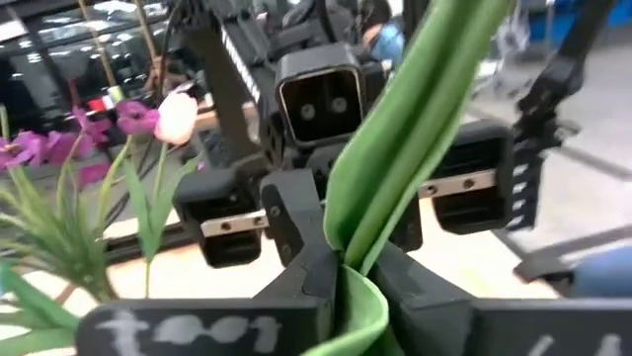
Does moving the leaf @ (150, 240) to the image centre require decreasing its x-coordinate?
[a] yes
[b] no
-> b
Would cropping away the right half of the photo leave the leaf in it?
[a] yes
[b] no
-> a
